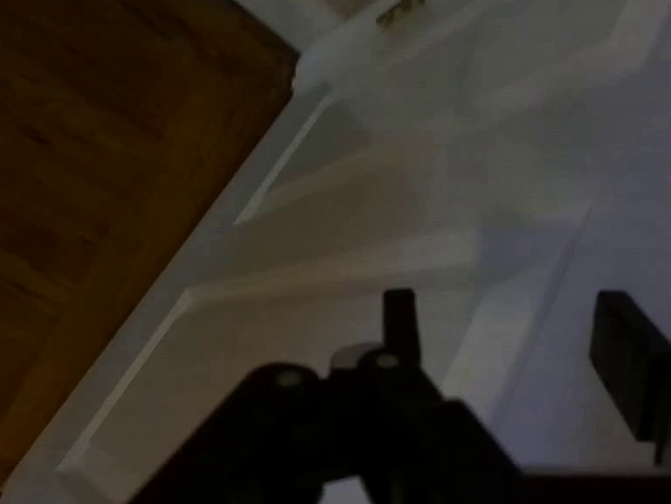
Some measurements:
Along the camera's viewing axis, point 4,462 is 91.4 centimetres out.
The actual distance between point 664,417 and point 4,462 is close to 98.0 centimetres.
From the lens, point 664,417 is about 12.3 centimetres away.
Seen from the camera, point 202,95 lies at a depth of 110.8 centimetres.
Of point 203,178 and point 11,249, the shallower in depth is point 11,249.
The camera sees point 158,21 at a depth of 108.3 centimetres.
